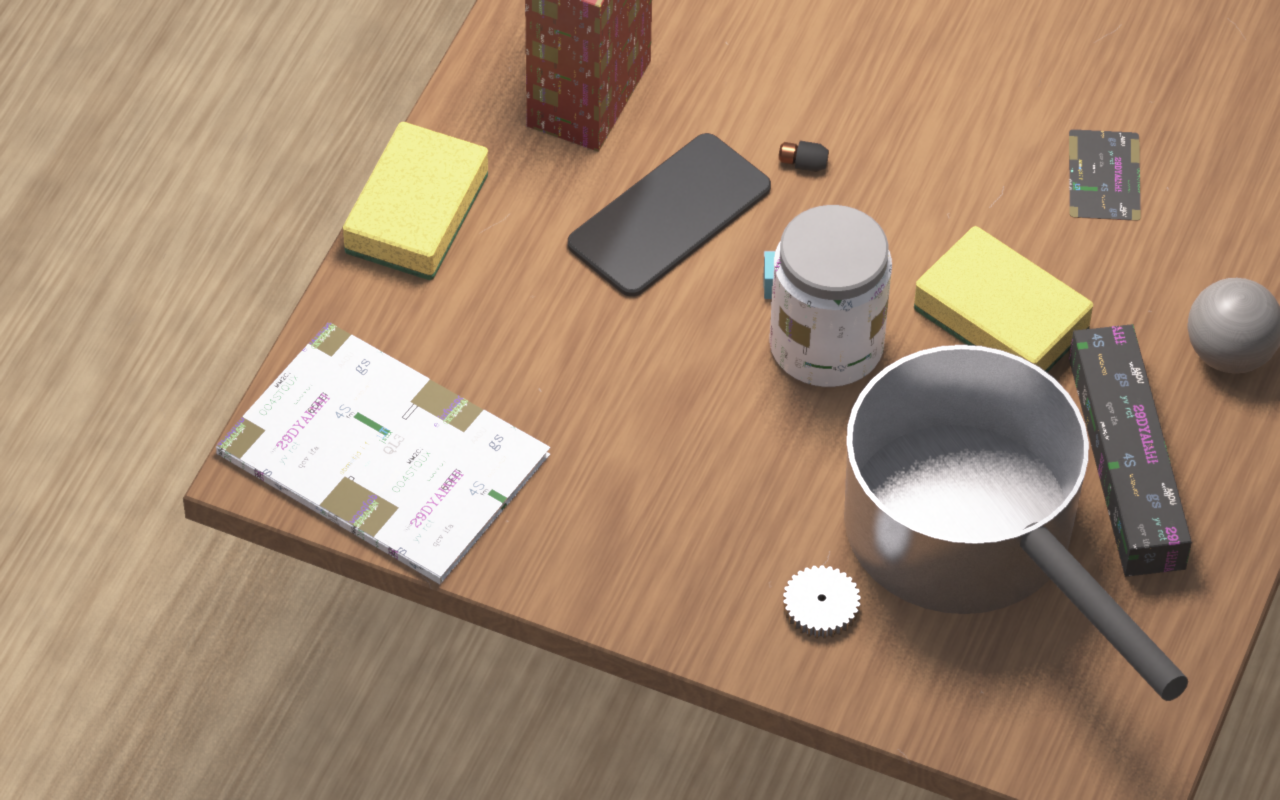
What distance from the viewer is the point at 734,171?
10.668 ft

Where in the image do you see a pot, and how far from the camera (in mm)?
(978, 493), 3086 mm

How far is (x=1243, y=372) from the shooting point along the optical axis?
10.286ft

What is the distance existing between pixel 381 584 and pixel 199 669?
2.627 ft

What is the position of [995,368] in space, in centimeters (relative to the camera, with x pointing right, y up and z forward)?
(25.5, 2.3, 306.1)

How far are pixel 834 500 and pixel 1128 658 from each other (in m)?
0.297

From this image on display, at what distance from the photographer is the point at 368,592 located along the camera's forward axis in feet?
12.723

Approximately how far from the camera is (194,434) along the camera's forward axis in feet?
13.050

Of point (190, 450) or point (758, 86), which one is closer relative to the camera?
point (758, 86)

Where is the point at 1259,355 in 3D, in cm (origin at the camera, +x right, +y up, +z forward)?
(45.3, 3.3, 311.5)

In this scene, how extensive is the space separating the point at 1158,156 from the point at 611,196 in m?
0.423

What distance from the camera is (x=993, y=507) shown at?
307.9cm

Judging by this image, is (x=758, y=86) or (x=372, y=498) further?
(x=758, y=86)

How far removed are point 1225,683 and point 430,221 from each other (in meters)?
0.686

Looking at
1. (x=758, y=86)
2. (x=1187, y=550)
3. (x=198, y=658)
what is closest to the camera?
(x=1187, y=550)

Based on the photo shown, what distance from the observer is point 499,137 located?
327.9 centimetres

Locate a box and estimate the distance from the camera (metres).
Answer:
(1129, 451), 3.069 metres

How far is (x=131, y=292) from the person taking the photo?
4.073 meters

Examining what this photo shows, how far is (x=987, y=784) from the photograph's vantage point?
2.949 metres
